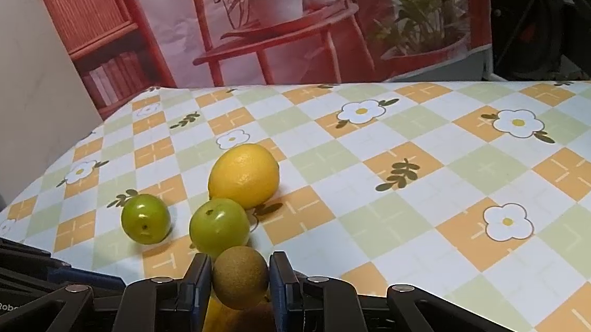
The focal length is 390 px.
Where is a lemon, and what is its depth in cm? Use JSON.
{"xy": [245, 174], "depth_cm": 32.2}
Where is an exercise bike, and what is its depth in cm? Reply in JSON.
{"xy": [547, 16], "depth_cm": 84.0}
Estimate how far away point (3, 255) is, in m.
0.239
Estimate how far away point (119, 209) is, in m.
0.422
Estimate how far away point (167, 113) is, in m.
0.610
